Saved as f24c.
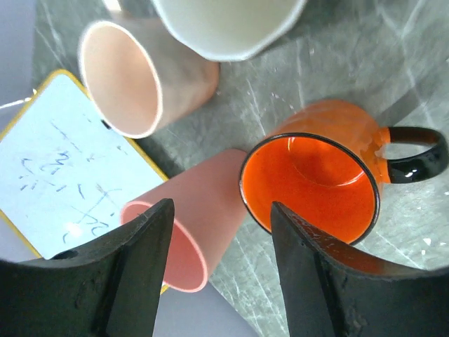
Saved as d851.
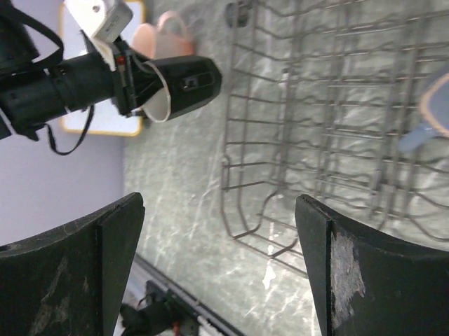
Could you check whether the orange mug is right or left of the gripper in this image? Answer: left
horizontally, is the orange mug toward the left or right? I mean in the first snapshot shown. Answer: right
